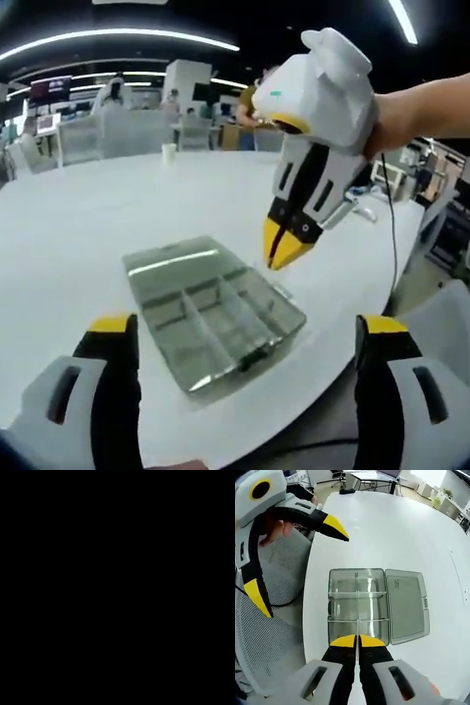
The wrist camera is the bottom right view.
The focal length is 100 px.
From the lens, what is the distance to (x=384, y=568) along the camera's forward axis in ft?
0.869

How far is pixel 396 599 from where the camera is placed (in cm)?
20.9

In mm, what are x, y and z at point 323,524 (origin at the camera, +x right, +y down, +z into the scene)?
(-40, -87, 119)

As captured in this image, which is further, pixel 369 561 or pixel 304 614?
pixel 369 561

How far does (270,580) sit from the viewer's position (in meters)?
0.193

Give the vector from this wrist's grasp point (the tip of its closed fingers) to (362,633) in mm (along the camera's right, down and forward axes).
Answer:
(11, 46, 89)

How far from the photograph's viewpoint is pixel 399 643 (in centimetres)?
17.1

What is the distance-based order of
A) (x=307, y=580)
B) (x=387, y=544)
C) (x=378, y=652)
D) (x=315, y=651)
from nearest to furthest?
(x=378, y=652), (x=315, y=651), (x=307, y=580), (x=387, y=544)

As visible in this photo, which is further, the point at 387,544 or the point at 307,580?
the point at 387,544

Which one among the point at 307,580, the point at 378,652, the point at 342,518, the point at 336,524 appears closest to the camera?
the point at 378,652

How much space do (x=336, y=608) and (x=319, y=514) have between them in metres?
0.193

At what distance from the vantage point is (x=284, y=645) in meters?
0.189

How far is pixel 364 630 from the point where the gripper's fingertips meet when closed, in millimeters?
100

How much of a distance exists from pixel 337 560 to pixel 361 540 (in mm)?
101

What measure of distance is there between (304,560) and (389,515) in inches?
15.21

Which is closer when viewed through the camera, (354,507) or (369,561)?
(369,561)

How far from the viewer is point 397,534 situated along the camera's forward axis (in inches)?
12.04

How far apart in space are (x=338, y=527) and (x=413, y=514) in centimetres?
50.1

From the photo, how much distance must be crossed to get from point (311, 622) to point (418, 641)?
0.910 feet

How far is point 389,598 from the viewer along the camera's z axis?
202 millimetres

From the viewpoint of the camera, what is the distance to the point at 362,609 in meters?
0.233

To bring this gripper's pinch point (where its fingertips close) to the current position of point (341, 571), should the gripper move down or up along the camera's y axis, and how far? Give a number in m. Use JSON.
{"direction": "up", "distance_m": 0.092}

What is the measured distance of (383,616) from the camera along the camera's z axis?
0.211m

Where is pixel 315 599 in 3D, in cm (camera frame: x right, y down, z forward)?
(-9.0, 2.8, 24.3)

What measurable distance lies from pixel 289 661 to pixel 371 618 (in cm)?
24.5

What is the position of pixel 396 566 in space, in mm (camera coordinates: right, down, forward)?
(122, -58, 266)

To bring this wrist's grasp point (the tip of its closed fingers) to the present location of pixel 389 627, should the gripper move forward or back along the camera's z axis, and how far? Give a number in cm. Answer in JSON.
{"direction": "forward", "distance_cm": 5.4}
